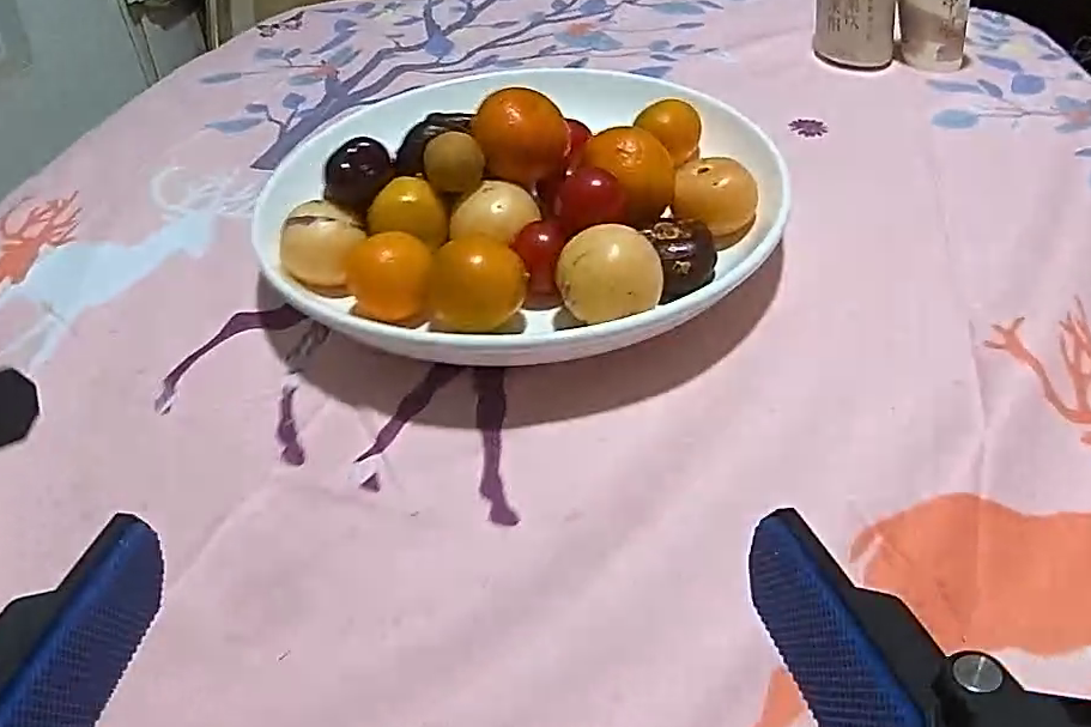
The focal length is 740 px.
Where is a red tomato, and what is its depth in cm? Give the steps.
Pixel: (589, 195)
Opposite edges: (551, 208), (621, 187)
Span in pixels = sqrt((621 - 551)**2 + (208 - 187)**2) = 73 px
True span ~ 3.1 cm
Depth = focal length * true span / span in pixels = 740 * 3.1 / 73 = 31.4 cm
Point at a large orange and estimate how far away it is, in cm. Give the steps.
Pixel: (636, 157)
Opposite edges: (601, 131), (667, 206)
Span in pixels = sqrt((667 - 601)**2 + (206 - 131)**2) = 100 px
True span ~ 4.3 cm
Depth = focal length * true span / span in pixels = 740 * 4.3 / 100 = 31.8 cm
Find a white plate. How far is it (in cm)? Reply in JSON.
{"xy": [604, 98], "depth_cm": 42.5}
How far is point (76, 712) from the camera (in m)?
0.07
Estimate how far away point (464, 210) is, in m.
0.32
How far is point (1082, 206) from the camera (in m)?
0.29
